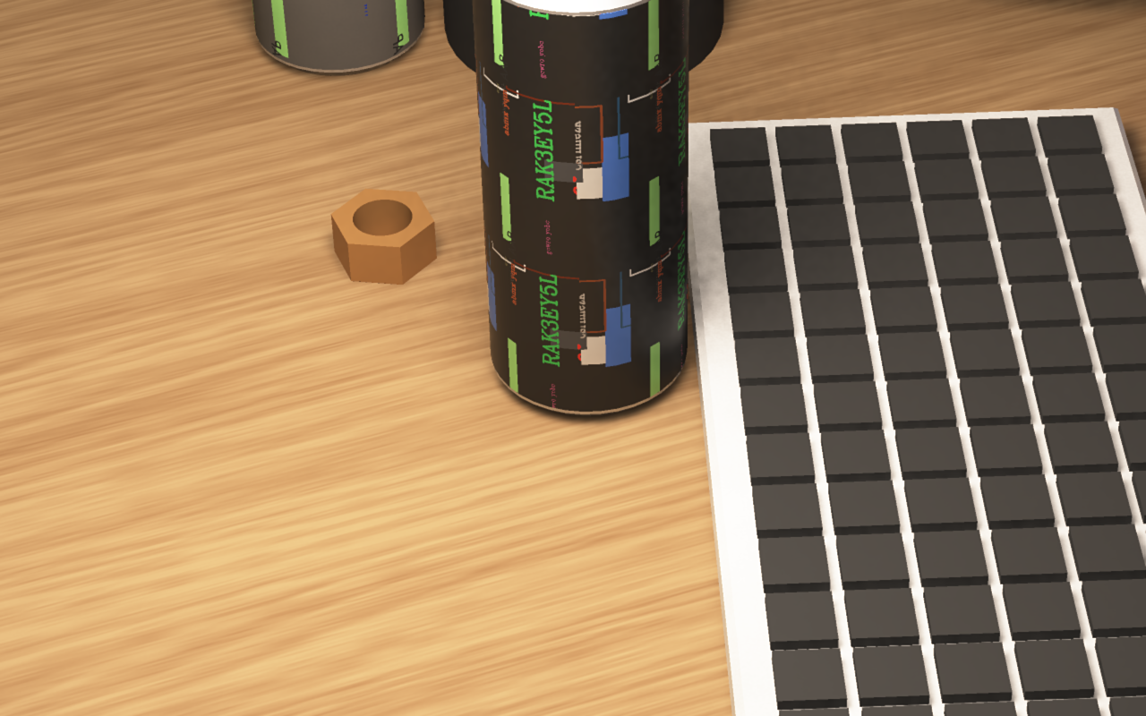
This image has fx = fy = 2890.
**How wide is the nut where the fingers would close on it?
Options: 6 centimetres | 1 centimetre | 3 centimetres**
3 centimetres

